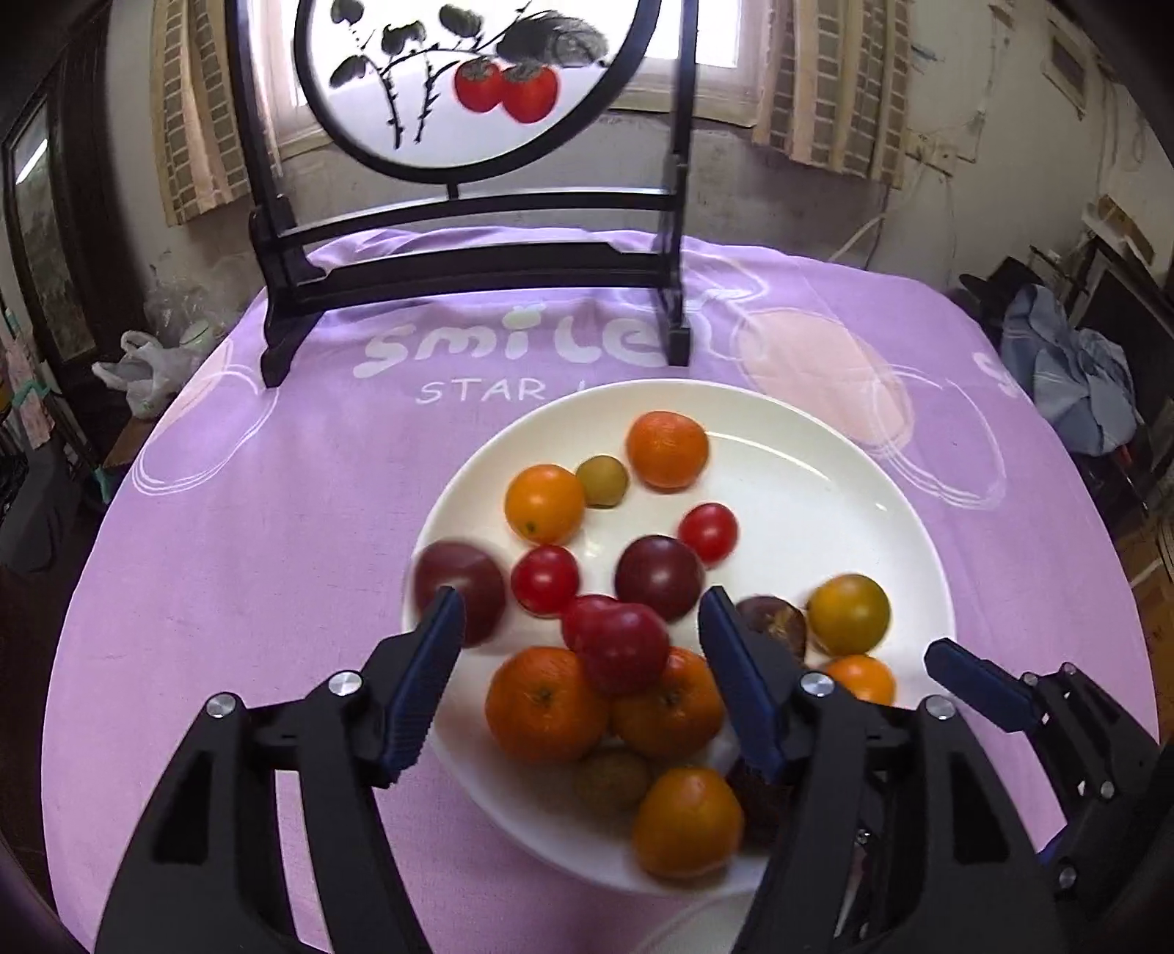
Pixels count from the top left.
the red fruit at <621, 654> width, estimated (mm)	29
the dark red tomato at <544, 581> range from camera (mm)	181
the red fruit at <621, 654>/the white plate at <817, 511> closer to camera	red fruit
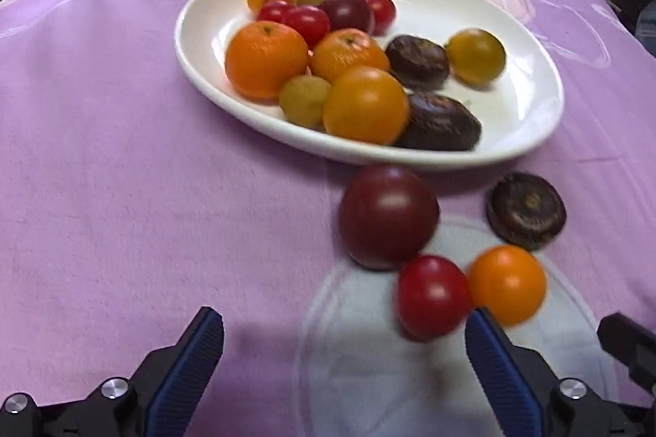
the red cherry tomato at <435, 300> range from camera (mm)	128
the orange fruit at <265, 52>/the white oval plate closer to camera	orange fruit
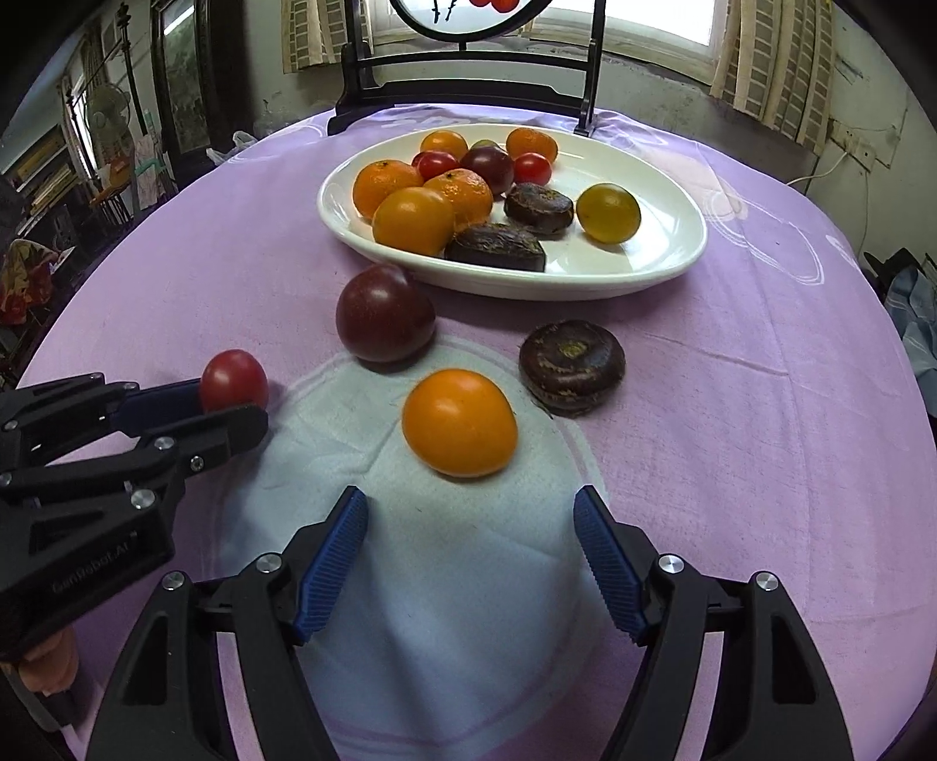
the cloth at <762, 434> range from camera (mm)	132
the orange fruit at <460, 426>/the white plate closer to camera	orange fruit
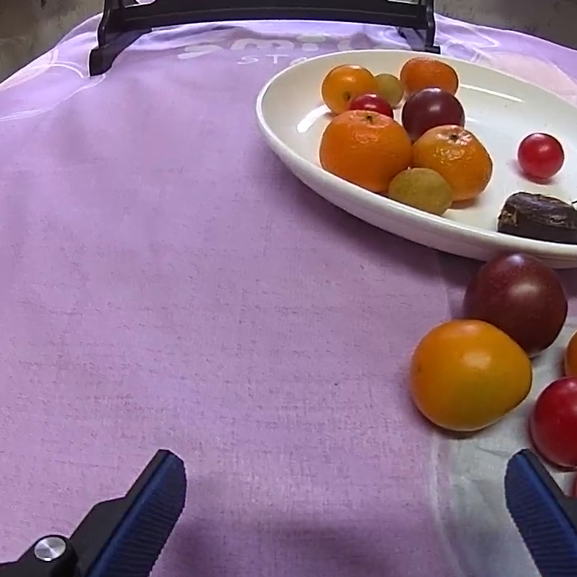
the dark fruit at <512, 293> range from camera (mm)	153
